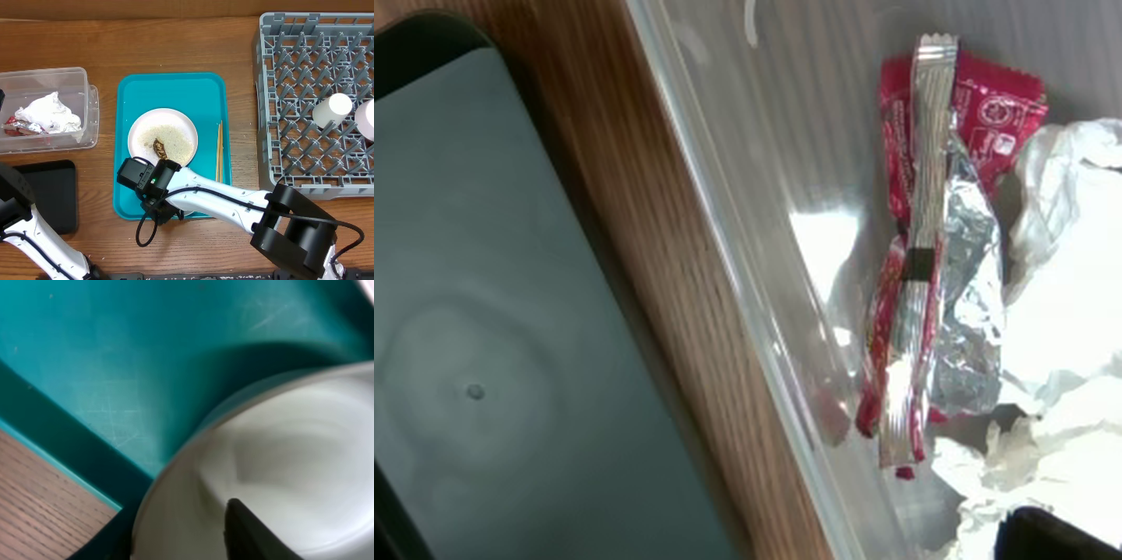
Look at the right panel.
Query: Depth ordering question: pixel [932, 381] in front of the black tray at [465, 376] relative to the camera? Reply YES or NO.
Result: YES
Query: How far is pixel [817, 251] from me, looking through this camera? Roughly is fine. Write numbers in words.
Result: Twenty-six centimetres
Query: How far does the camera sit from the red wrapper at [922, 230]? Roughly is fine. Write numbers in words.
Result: Twenty centimetres
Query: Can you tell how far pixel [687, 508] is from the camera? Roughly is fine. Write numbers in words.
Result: Thirty centimetres
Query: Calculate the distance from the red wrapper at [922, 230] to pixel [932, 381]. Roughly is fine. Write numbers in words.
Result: Five centimetres
